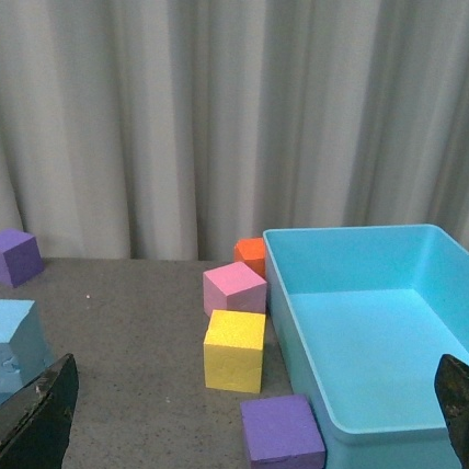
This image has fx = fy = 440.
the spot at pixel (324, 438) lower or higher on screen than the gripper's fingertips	Lower
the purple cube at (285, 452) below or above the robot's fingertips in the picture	Below
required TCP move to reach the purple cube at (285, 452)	Right 48 mm, down 221 mm, forward 144 mm
